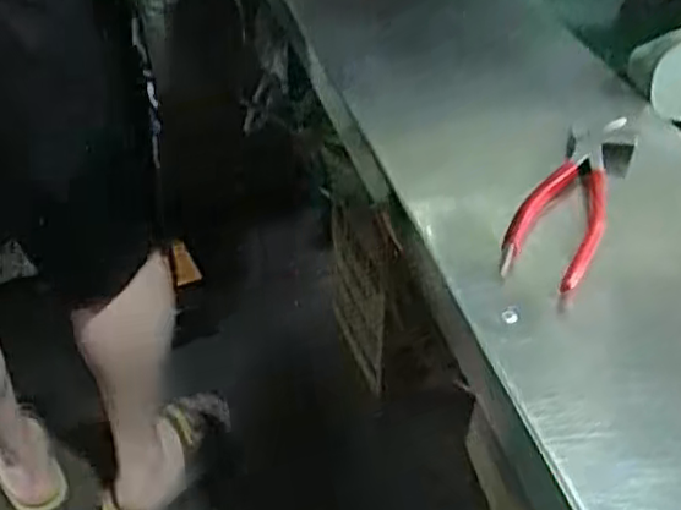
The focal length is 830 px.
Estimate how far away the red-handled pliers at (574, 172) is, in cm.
56.3
